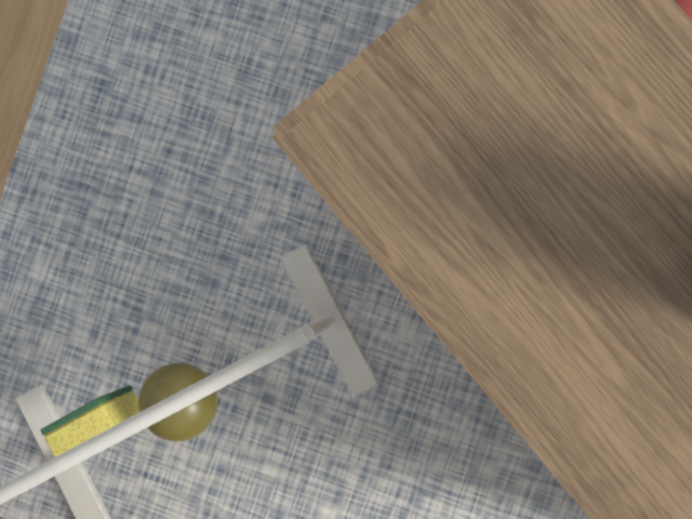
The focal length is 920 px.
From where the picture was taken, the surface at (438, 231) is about 55.9 cm away.
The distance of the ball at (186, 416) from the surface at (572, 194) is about 37.4 cm.
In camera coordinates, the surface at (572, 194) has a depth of 55.4 cm.
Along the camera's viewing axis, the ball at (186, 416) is 75.2 cm out.
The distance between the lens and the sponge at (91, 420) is 77.1 cm.
